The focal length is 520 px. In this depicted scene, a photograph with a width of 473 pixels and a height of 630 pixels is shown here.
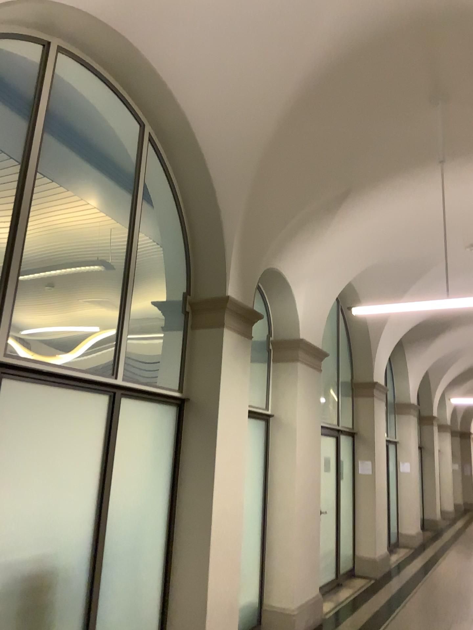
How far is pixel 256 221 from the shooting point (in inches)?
186

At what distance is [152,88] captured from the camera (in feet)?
12.6

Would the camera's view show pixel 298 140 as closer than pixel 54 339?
No

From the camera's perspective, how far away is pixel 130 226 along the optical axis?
397 centimetres

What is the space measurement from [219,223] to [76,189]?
4.54 ft

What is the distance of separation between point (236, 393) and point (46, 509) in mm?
1899

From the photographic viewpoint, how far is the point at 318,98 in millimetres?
4121

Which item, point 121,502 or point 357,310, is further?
point 357,310

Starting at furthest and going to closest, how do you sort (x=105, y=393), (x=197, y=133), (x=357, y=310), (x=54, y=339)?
(x=357, y=310) > (x=197, y=133) > (x=105, y=393) > (x=54, y=339)

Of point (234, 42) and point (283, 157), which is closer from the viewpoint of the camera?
point (234, 42)

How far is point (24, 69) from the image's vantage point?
3877 mm

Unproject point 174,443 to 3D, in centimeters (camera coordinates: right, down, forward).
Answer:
(-50, 110, 429)

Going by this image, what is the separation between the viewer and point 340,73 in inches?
156

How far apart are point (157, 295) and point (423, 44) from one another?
274 centimetres

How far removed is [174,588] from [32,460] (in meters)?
1.72

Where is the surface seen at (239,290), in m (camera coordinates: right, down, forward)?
(0.03, -0.16, 4.68)

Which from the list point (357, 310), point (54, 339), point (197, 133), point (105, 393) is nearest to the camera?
point (54, 339)

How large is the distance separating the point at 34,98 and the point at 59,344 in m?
1.53

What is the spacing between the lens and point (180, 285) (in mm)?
4777

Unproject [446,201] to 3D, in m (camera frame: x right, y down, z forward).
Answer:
(1.73, -0.88, 4.32)

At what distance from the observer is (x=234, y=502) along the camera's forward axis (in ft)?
14.3

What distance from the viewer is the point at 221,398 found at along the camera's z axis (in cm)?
434

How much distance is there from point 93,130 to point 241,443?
3.00 metres
